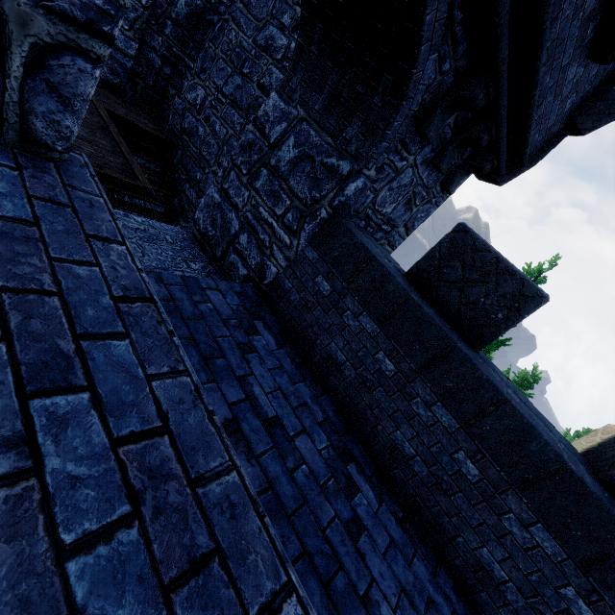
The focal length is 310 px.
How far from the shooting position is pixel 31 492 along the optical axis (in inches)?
33.3

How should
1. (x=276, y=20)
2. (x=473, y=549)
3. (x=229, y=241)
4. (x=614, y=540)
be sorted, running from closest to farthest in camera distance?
(x=614, y=540) → (x=473, y=549) → (x=229, y=241) → (x=276, y=20)

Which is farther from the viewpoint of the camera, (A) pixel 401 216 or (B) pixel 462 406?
(A) pixel 401 216

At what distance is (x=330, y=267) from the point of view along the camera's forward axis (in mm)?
4172

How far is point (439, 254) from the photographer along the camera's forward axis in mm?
4020

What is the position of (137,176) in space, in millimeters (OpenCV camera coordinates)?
(-3156, -2441, 5723)

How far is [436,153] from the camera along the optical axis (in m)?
4.77

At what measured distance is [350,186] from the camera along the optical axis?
402cm

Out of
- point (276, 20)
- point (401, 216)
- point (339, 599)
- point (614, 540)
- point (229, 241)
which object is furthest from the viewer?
point (276, 20)

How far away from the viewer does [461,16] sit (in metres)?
3.08

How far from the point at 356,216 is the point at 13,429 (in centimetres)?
466

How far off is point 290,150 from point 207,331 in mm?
2951

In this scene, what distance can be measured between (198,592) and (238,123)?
334 inches

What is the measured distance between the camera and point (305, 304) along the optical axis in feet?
14.3

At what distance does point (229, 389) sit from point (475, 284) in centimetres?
313

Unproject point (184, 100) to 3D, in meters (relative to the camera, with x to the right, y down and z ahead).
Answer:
(-3.42, -5.78, 8.59)

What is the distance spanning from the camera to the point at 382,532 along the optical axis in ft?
10.1

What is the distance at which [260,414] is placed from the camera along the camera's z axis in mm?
3090

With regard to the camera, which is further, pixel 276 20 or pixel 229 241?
pixel 276 20

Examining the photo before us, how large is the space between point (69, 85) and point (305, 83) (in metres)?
3.58

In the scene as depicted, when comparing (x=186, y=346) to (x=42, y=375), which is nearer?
(x=42, y=375)

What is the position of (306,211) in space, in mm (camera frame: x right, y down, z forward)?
(-20, -1355, 4359)

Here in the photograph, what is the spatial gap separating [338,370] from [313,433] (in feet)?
3.07
